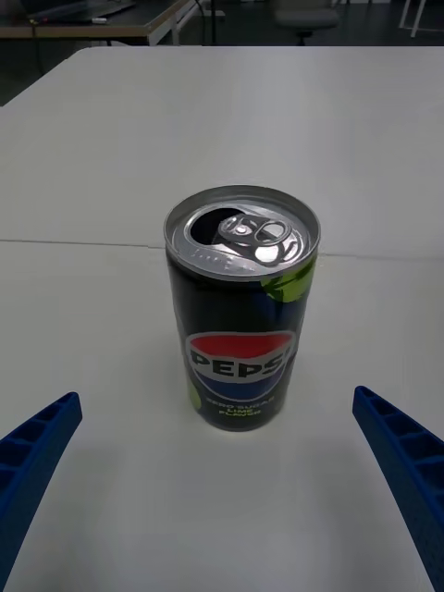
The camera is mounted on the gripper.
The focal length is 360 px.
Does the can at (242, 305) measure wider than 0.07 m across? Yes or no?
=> No.
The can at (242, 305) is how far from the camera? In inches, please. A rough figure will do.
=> That's 5 in.
